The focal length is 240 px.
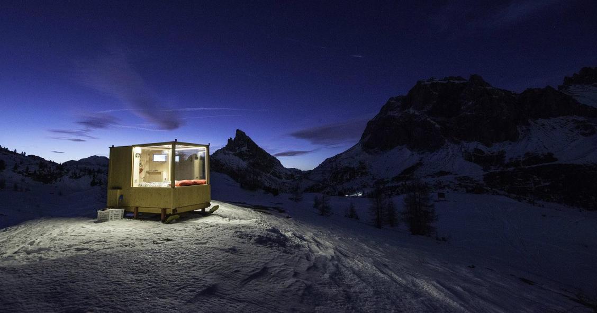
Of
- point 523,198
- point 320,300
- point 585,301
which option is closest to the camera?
point 320,300

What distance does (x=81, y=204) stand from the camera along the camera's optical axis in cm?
1561

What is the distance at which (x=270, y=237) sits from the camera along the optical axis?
7016 mm

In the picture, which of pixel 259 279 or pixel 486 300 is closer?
pixel 259 279

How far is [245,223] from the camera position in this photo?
8820 millimetres

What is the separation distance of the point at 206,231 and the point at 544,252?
30.4 meters

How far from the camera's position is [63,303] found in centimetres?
309

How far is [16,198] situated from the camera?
16062mm

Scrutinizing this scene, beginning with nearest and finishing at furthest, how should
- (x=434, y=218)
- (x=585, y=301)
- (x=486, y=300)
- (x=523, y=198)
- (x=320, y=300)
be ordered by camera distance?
(x=320, y=300)
(x=486, y=300)
(x=585, y=301)
(x=434, y=218)
(x=523, y=198)

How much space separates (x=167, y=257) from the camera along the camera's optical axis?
5152 mm

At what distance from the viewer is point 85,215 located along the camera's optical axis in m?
10.6

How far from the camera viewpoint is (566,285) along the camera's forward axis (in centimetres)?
1338

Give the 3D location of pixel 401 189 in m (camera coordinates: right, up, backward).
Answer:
(32.17, -10.20, -75.69)

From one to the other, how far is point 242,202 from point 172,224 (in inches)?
626

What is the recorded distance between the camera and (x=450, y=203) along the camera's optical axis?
39906mm

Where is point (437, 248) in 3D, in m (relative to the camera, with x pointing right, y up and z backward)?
(9.47, -6.24, -16.59)

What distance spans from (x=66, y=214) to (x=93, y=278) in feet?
34.3

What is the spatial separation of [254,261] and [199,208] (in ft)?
21.9

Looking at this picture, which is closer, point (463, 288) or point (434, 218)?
point (463, 288)

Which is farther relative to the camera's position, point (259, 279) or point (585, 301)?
point (585, 301)

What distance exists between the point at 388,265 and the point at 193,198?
26.5 feet

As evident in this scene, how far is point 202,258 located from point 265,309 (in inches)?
92.2

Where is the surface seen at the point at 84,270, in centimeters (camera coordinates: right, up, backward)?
(-372, -198, -423)
